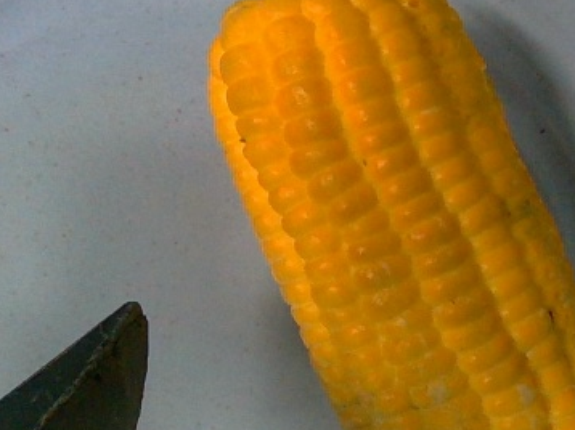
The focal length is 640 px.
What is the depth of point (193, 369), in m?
0.13
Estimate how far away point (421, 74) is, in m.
0.10
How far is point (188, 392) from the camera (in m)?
0.13
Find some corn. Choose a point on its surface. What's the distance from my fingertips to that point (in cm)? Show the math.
Where the fingertips would meet: pixel (407, 318), depth ≈ 10.0 cm
Corn: pixel (408, 235), depth ≈ 9.5 cm
Ahead = object depth - fingertip depth = 9.5 - 10.0 = -0.5 cm
Right of the fingertips ≈ 0.0 cm
Down from the fingertips ≈ -1.3 cm
Straight-line distance = √(ahead² + right² + down²) = √((-0.5)² + 0.0² + (-1.3)²) = 1.4 cm
